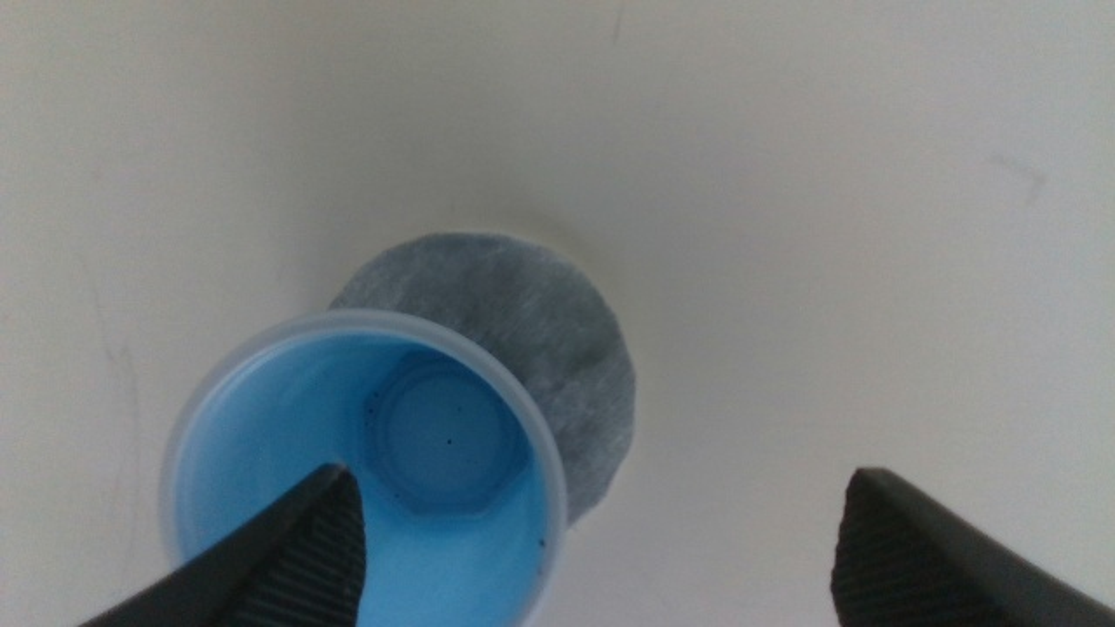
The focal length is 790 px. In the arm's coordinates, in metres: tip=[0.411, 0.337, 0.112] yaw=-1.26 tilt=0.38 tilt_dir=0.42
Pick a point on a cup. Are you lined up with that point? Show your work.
Cup: at (462, 521)
Spot straight below the gripper: (595, 451)
Error right in the picture ≈ -0.035 m
Error up in the picture ≈ -0.018 m
Picture right, in the arm's axes = (cos(yaw), sin(yaw)) = (cos(-1.26), sin(-1.26)) = (0.306, -0.952)
Picture up, in the arm's axes = (-sin(yaw), cos(yaw)) = (0.952, 0.306)
Move = error right · picture right + error up · picture up = -0.035 · (0.306, -0.952) + (-0.018) · (0.952, 0.306) = (-0.028, 0.028) m
Goal = tip + move = (0.411, 0.337) + (-0.028, 0.028) = (0.383, 0.365) m
Distance to move = √((-0.028)² + 0.028²) = 0.040 m
Lined up (within 0.02 m)? 0.040 ≥ 0.02, so no
